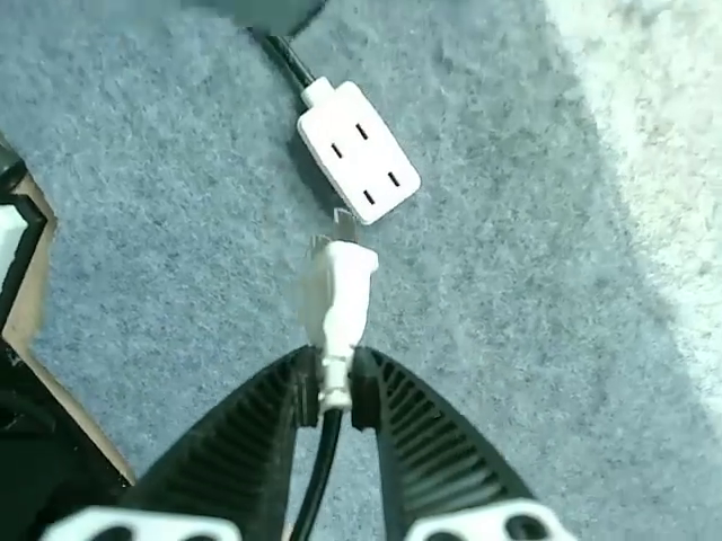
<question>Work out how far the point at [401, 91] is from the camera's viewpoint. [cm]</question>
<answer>20.8 centimeters</answer>
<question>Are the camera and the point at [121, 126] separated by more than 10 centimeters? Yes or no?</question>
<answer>yes</answer>
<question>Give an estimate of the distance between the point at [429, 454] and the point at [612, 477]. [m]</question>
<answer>0.216 meters</answer>
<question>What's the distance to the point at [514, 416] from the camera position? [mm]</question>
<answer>249 millimeters</answer>
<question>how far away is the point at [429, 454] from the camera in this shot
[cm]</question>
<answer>9.2 centimeters</answer>
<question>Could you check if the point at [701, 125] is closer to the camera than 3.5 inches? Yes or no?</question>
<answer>no</answer>
